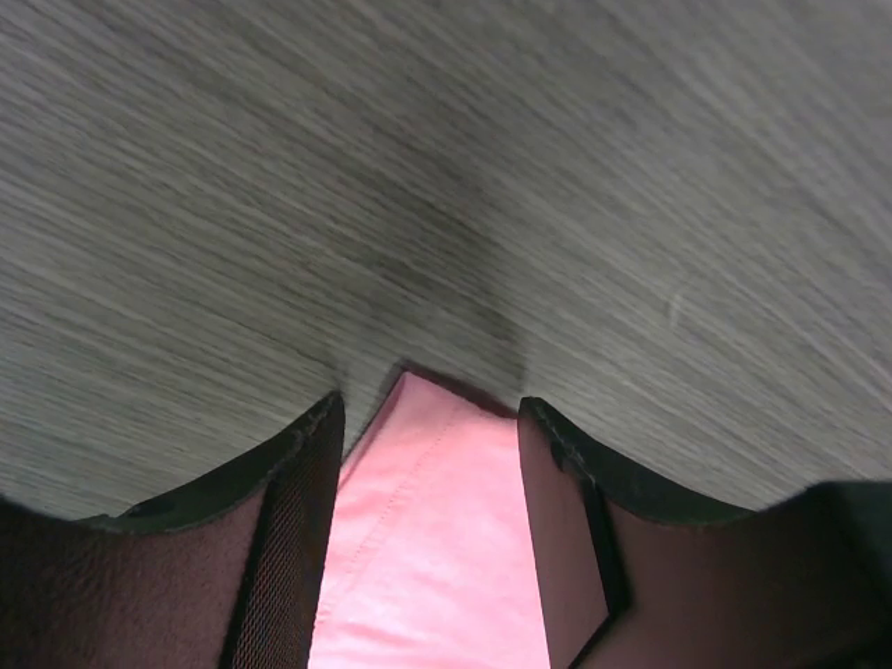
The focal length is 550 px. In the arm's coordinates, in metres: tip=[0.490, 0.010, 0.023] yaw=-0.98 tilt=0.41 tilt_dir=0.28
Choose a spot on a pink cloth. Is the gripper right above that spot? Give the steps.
Pink cloth: pixel (428, 584)
Where the gripper would land: (431, 389)
Offset right in the picture: about -0.001 m
Offset up in the picture: about -0.086 m
Picture right, in the arm's axes = (cos(yaw), sin(yaw)) = (cos(-0.98), sin(-0.98)) = (0.557, -0.830)
Picture up, in the arm's axes = (-sin(yaw), cos(yaw)) = (0.830, 0.557)
Move = offset right * picture right + offset up * picture up = -0.001 * (0.557, -0.830) + (-0.086) * (0.830, 0.557) = (-0.072, -0.047) m
New position = tip + move = (0.490, 0.010) + (-0.072, -0.047) = (0.418, -0.037) m
Distance to move = sqrt((-0.072)^2 + (-0.047)^2) = 0.086 m
Lined up (within 0.02 m)? 0.086 >= 0.02, so no
